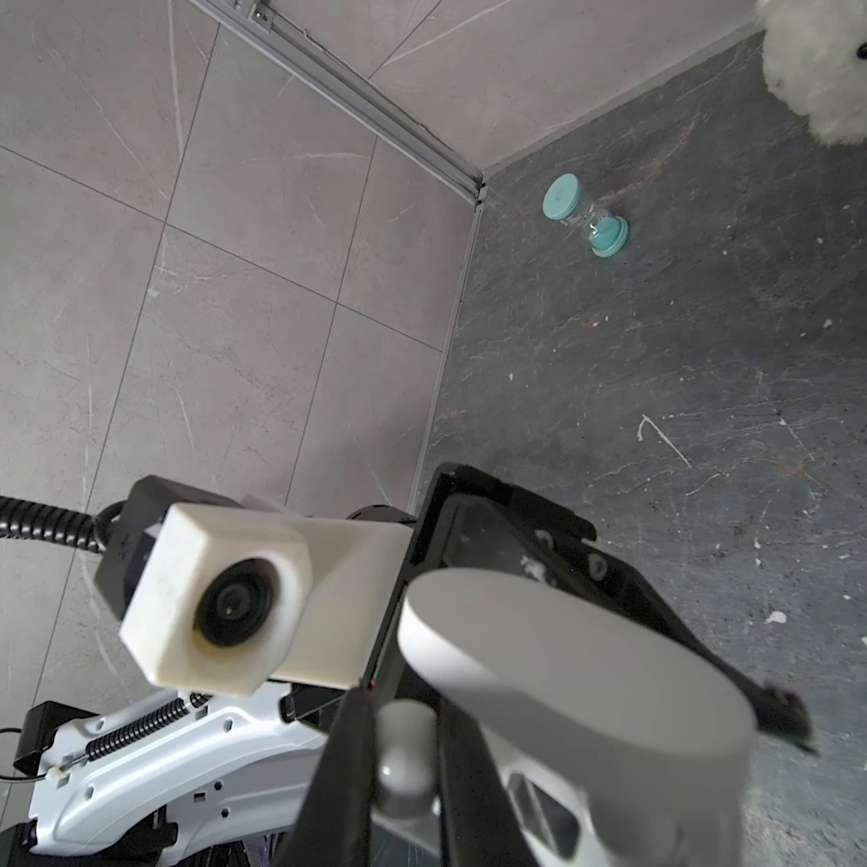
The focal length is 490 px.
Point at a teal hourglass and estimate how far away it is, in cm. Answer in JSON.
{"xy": [588, 218], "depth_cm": 53.3}
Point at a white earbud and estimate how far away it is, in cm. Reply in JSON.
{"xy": [403, 752], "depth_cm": 7.9}
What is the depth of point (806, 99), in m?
0.386
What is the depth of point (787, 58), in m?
0.376
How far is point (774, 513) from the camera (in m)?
0.381
